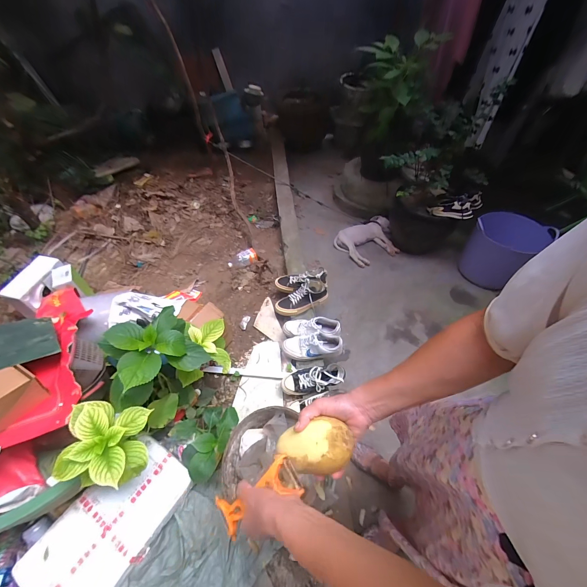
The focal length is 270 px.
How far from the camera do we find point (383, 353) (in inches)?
55.88

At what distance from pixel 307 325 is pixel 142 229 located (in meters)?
1.23

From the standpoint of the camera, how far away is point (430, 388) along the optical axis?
38.6 centimetres

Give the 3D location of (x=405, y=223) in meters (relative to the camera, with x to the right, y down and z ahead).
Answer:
(0.820, -0.505, 1.961)

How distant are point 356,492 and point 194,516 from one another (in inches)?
22.57

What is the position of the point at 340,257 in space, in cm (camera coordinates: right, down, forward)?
(33.0, -24.3, 186.8)

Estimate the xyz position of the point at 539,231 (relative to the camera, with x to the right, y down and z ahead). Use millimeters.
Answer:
(1381, -346, 1480)

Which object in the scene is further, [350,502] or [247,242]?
[247,242]

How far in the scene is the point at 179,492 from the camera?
879 mm

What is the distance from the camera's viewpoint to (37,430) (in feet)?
2.77

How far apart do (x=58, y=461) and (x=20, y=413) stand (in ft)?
0.96

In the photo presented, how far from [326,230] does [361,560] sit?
1.83m

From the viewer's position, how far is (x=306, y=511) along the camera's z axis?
35.4cm

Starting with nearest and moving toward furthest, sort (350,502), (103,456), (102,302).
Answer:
(103,456)
(350,502)
(102,302)

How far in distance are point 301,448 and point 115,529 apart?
2.689ft

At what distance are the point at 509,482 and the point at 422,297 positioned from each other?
1499mm

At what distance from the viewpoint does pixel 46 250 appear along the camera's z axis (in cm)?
171.1

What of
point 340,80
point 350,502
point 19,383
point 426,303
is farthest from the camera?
point 340,80

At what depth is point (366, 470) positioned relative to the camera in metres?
1.06

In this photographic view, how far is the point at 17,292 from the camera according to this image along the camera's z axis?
1.24 meters

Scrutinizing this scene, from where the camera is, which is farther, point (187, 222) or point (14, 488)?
point (187, 222)

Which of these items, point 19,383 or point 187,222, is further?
point 187,222

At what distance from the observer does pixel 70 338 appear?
105.8cm
